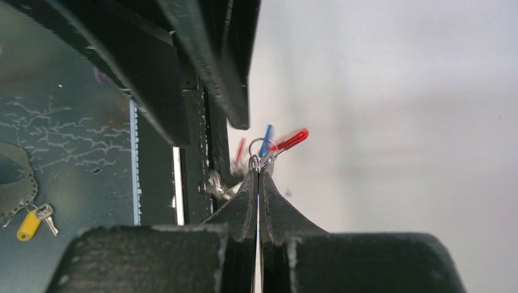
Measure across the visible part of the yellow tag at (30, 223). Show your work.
Actual size ≈ 4.2 cm
Opposite edges: (21, 240), (35, 215)
Apparent size = sqrt((35 - 21)^2 + (240 - 215)^2) = 29 px
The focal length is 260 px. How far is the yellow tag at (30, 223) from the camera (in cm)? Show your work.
Depth = focal length * actual size / apparent size = 260 * 4.2 / 29 = 37.7 cm
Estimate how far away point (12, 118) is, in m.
0.44
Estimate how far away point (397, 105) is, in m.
0.50
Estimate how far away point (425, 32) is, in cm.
52.5
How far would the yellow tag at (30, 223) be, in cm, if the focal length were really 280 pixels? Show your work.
Depth = focal length * actual size / apparent size = 280 * 4.2 / 29 = 40.6 cm
